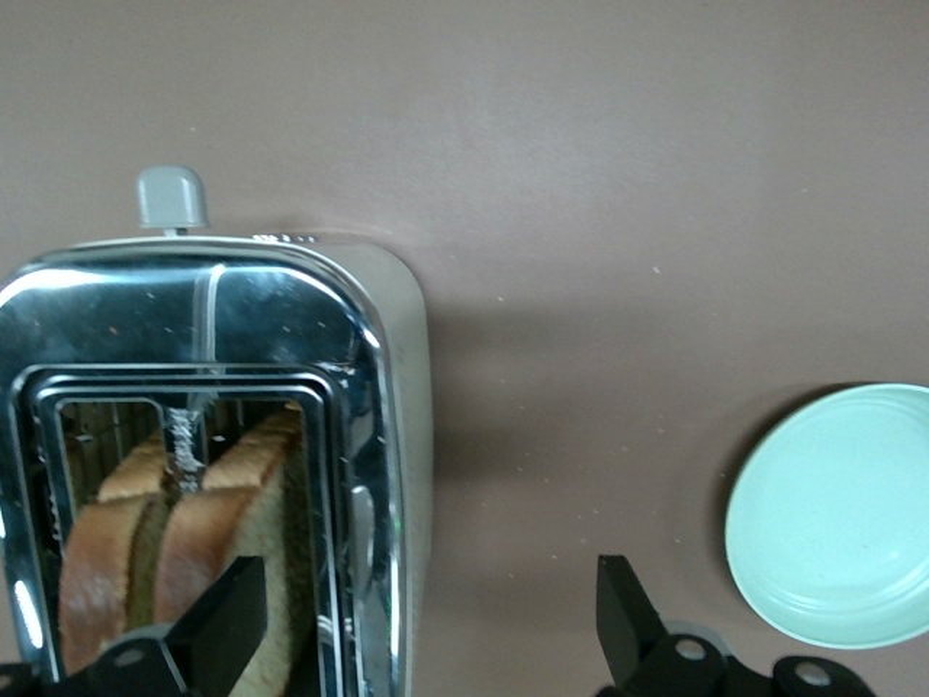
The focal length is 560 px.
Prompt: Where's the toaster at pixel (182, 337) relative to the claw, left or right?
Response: left

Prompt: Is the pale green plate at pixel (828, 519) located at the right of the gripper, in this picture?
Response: yes

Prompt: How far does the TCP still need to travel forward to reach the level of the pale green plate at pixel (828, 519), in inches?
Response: 9.2 in

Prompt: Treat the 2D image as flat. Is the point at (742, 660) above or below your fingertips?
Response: below

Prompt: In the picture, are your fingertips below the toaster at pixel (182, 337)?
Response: yes

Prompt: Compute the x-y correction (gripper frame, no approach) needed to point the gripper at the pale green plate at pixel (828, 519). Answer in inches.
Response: 10.6 in to the right / 3.1 in down

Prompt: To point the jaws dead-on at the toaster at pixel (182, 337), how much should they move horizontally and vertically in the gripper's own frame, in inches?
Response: 3.5 in to the left / 2.6 in up

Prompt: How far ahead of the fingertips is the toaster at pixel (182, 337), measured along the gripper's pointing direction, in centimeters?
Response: 3.5 cm

